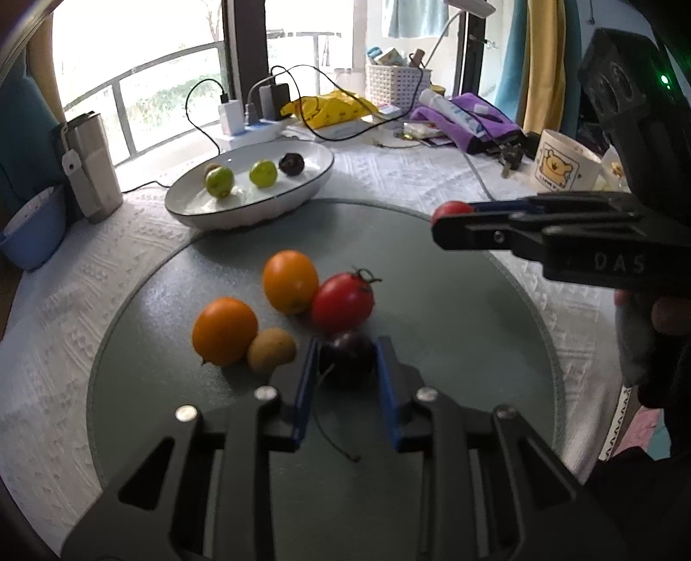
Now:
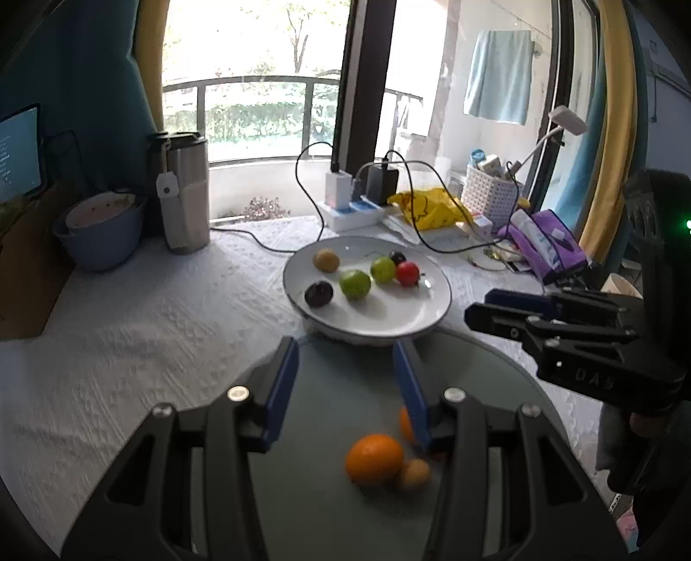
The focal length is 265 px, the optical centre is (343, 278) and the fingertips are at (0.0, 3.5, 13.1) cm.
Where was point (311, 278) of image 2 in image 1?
[194, 191]
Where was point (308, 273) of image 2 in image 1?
[192, 188]
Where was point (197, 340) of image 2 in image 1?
[103, 278]
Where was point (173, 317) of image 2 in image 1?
[88, 269]
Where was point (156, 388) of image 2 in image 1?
[72, 330]
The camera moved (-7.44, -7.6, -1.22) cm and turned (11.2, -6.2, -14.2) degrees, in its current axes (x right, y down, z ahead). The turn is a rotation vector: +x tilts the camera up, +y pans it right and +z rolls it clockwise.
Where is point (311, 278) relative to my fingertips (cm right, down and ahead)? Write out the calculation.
Match in image 1: (194, 191)
Lens distortion: too large to triangulate
Estimated depth ≈ 29.7 cm
Right of the camera = (x - centre x) · depth / focal length = (311 - 343) · 29.7 / 265 = -3.6 cm
Down from the camera = (y - centre y) · depth / focal length = (278 - 278) · 29.7 / 265 = 0.0 cm
From the fingertips = (right, down, depth) - fingertips = (-3.6, 0.0, 29.7) - (0.0, 3.5, 13.1) = (-3.6, -3.5, 16.6) cm
Would the fingertips close on that exact spot? no
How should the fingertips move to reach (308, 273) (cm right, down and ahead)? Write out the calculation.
Match in image 1: (192, 188)
Lens distortion: too large to triangulate
Estimated depth ≈ 29.9 cm
Right of the camera = (x - centre x) · depth / focal length = (308 - 343) · 29.9 / 265 = -3.9 cm
Down from the camera = (y - centre y) · depth / focal length = (273 - 278) · 29.9 / 265 = -0.6 cm
From the fingertips = (right, down, depth) - fingertips = (-3.9, -0.6, 29.9) - (0.0, 3.5, 13.1) = (-3.9, -4.1, 16.8) cm
Would the fingertips close on that exact spot? no
